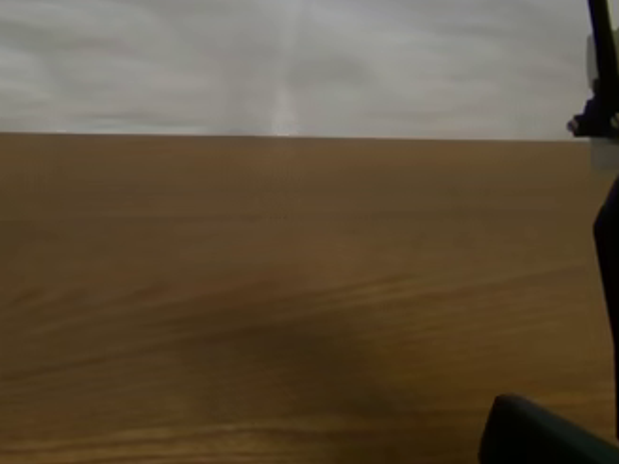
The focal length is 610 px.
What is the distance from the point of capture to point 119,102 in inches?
23.78

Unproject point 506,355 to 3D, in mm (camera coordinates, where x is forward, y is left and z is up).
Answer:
(438, -125, -80)

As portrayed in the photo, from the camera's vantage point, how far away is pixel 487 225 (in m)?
0.601

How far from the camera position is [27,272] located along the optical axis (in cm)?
39.5

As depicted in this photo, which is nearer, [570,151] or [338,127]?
[338,127]

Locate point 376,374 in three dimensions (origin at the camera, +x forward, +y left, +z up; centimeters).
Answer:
(39.3, -3.9, -8.6)

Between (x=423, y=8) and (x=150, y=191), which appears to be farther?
(x=423, y=8)

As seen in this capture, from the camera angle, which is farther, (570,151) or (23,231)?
(570,151)

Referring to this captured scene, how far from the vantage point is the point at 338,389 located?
0.373 metres

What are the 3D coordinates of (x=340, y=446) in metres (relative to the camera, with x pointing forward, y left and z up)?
(0.337, -0.015, -0.113)

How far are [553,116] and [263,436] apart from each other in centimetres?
64.0

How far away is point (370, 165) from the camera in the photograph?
67.3 centimetres

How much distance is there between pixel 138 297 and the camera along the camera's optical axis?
40.1cm

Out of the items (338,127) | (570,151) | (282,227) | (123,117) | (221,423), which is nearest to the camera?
(221,423)

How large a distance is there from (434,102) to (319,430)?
0.498 m

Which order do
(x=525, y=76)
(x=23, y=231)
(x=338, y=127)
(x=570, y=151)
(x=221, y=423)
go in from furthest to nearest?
(x=570, y=151)
(x=525, y=76)
(x=338, y=127)
(x=23, y=231)
(x=221, y=423)

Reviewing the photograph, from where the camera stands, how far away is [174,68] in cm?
60.7

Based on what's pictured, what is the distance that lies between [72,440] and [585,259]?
460 millimetres

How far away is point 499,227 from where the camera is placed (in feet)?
1.972

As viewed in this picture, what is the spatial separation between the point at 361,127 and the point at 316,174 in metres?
0.134

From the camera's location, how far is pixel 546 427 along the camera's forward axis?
0.090 meters

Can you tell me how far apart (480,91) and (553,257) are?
264 millimetres

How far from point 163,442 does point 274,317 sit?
0.129 meters
